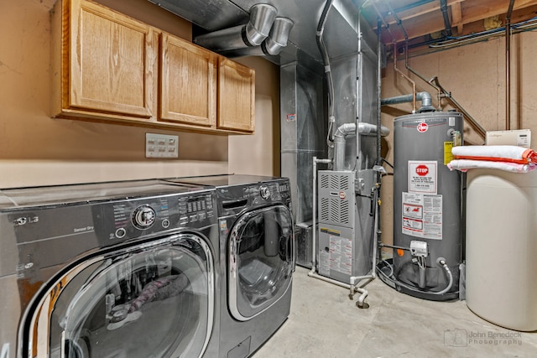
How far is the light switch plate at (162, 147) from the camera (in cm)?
199.1
